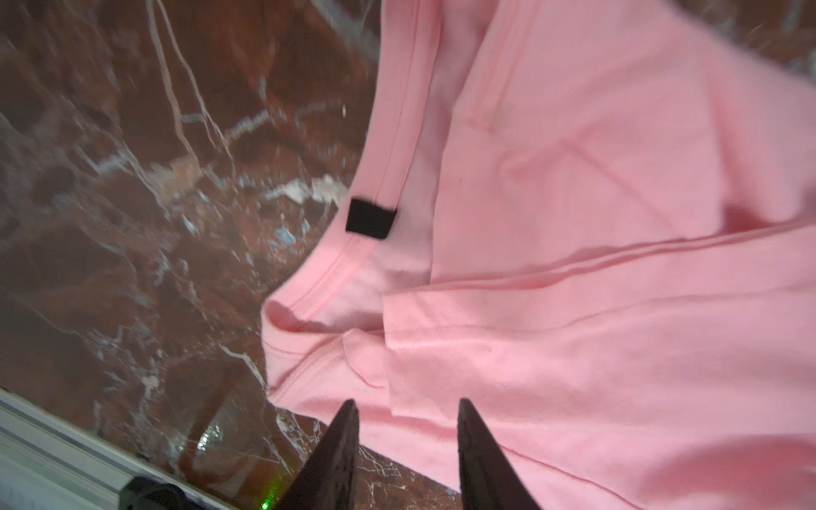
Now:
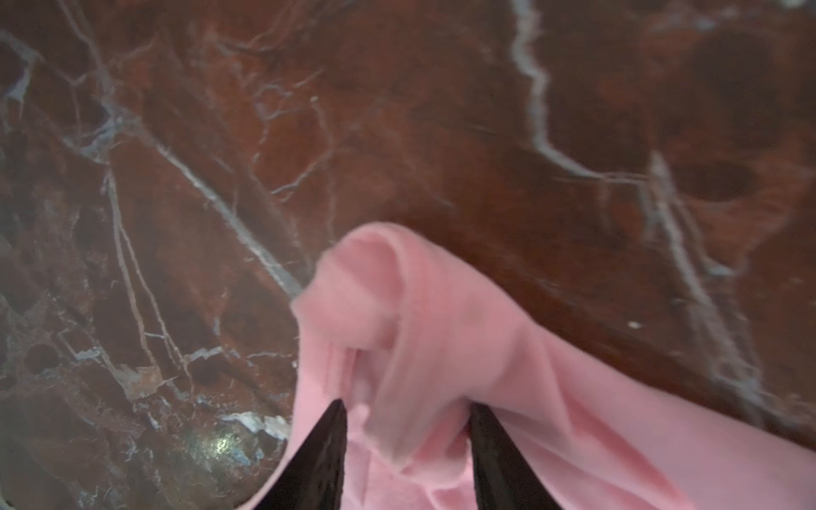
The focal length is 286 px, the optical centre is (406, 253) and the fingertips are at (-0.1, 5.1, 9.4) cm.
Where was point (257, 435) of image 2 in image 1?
[303, 205]
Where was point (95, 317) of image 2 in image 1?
[121, 113]
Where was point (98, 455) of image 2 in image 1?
[122, 287]
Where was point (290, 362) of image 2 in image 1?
[340, 109]
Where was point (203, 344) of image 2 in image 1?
[247, 113]
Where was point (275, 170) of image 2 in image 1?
out of view
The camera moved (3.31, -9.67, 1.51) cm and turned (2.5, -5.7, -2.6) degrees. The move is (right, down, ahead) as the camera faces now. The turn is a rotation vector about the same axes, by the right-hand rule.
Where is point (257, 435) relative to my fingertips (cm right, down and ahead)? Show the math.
In image 1: (303, 205)
Lens distortion: small
Without the rotation = (303, 205) rotated by (-2.5, 5.7, 2.6) degrees = (337, 215)
Parallax in y = 215 − 435 = -220 px
Pixels from centre = 215 − 253 = -38 px
Depth = (focal length × move down − pixels from centre × move ahead) / parallax = (286 × (-9.67) − (-38) × 1.51) / (-220) = (-2765.62 − (-57.38)) / (-220) = -2708.24 / (-220) = 12.3 cm
Right of the camera ≈ -6.4 cm
Down from the camera ≈ 7.3 cm
Offset = (right, down, depth) − fingertips = (-6.4, 7.3, 12.3) − (-0.1, 5.1, 9.4) = (-6.3, 2.2, 2.9) cm
Would closing now pinch that exact spot? no
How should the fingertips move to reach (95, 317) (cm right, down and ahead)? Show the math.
In image 1: (121, 113)
Lens distortion: small
Without the rotation = (121, 113) rotated by (-2.5, 5.7, 2.6) degrees = (183, 128)
Parallax in y = 128 − 317 = -189 px
Pixels from centre = 128 − 253 = -125 px
Depth = (focal length × move down − pixels from centre × move ahead) / parallax = (286 × (-9.67) − (-125) × 1.51) / (-189) = (-2765.62 − (-188.75)) / (-189) = -2576.87 / (-189) = 13.6 cm
Right of the camera ≈ -14.9 cm
Down from the camera ≈ 2.9 cm
Offset = (right, down, depth) − fingertips = (-14.9, 2.9, 13.6) − (-0.1, 5.1, 9.4) = (-14.8, -2.2, 4.2) cm
Would closing now pinch that exact spot? no
